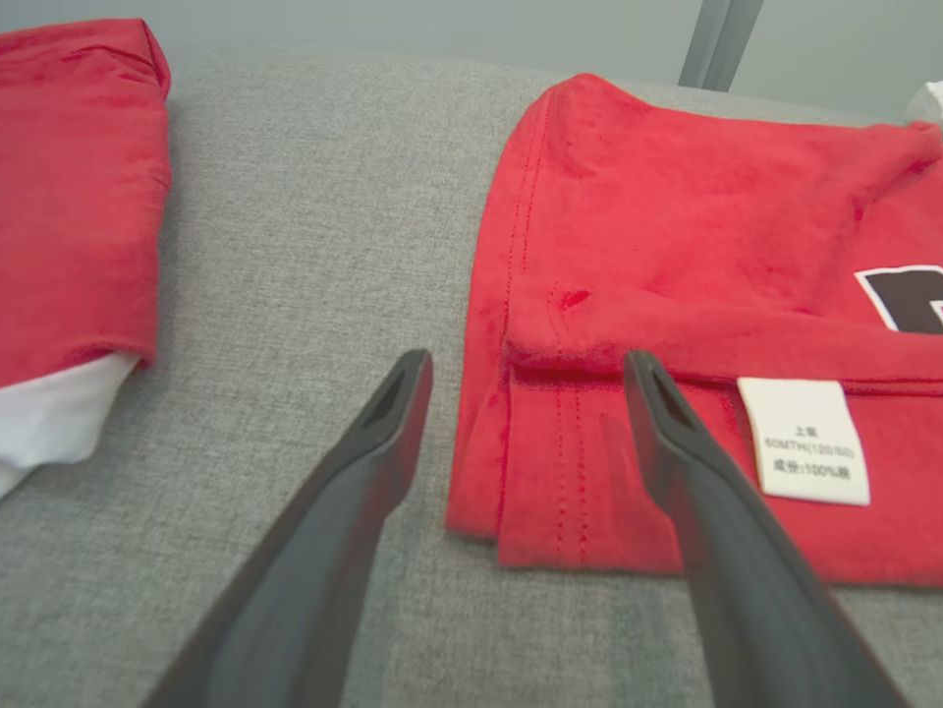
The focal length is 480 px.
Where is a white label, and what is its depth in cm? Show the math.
Location: (808, 448)
Opposite edges: (792, 379), (818, 500)
Size in the image = √((818 - 792)² + (500 - 379)²) = 124 px
True size ≈ 3.0 cm
Distance = focal length × true size / size in the image = 480 × 3.0 / 124 = 11.6 cm
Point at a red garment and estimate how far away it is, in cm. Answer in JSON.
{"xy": [691, 234], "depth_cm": 17.8}
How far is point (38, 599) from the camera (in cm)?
9.6
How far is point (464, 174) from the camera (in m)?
0.199
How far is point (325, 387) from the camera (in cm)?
13.1
